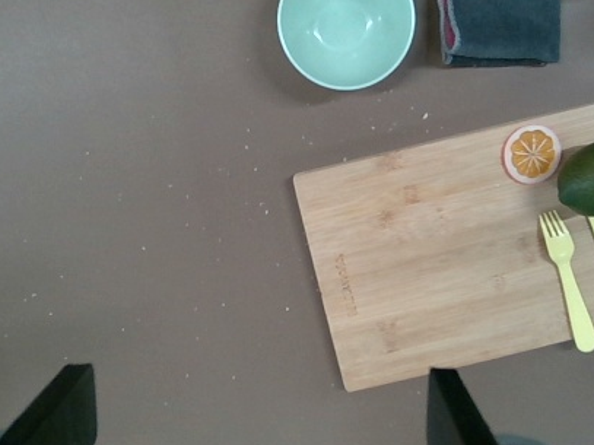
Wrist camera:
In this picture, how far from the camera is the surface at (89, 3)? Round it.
Looks like 52 cm.
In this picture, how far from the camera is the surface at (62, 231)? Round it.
Looks like 58 cm.
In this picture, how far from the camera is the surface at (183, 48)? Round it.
Looks like 53 cm.
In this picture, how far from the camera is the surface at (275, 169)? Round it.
Looks like 56 cm.
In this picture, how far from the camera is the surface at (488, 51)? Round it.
Looks like 50 cm.
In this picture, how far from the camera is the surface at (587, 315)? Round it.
Looks like 58 cm.
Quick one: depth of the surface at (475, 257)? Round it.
Estimated at 57 cm.
